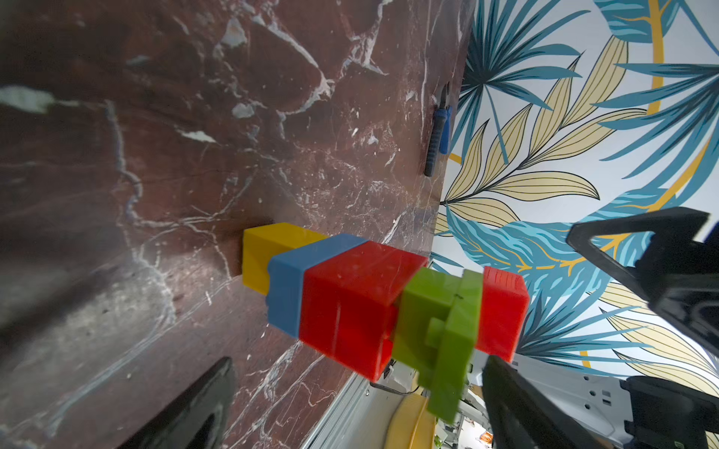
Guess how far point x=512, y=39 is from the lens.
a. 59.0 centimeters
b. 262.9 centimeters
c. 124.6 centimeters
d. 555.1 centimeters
a. 59.0 centimeters
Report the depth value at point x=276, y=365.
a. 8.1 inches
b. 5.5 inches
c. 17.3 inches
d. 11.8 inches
a. 8.1 inches
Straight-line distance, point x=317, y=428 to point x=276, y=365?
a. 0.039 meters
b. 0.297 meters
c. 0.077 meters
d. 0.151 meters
d. 0.151 meters
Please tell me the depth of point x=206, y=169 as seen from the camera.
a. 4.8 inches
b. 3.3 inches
a. 4.8 inches
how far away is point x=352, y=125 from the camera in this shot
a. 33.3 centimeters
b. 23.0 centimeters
b. 23.0 centimeters
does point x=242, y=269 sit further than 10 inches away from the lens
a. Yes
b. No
b. No
